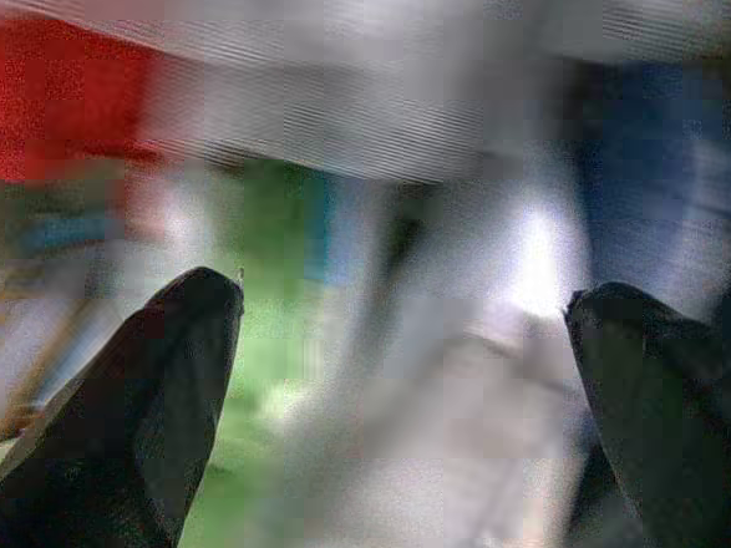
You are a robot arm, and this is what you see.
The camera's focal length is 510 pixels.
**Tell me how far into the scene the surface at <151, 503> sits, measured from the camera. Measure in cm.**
I'd estimate 6.5 centimeters.

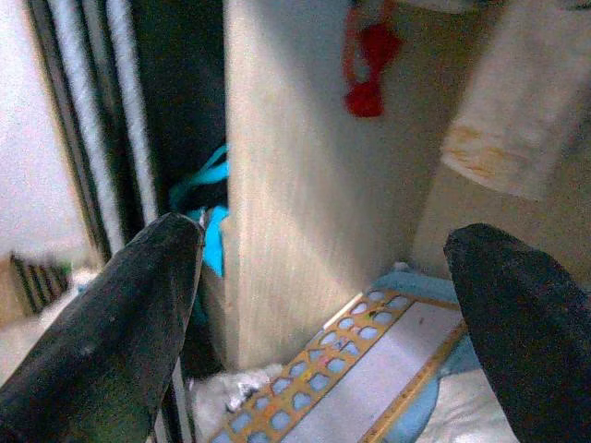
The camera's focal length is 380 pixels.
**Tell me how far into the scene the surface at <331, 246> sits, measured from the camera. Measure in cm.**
I'd estimate 54.7 centimeters.

